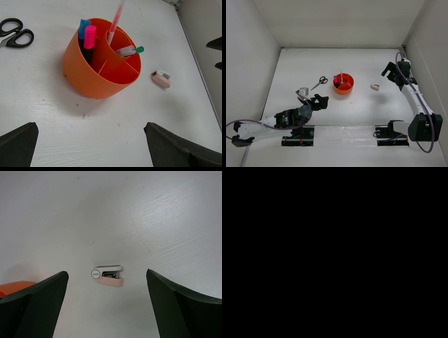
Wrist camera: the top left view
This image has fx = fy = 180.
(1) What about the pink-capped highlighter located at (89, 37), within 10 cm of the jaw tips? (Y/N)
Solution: N
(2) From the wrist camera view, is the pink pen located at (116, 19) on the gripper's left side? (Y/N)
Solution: N
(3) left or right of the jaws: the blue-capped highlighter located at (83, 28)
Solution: The answer is left.
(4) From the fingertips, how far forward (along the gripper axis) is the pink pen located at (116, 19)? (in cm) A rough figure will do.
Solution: I'd say 22 cm.
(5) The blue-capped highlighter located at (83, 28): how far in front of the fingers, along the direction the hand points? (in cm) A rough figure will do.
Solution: Something like 21 cm.
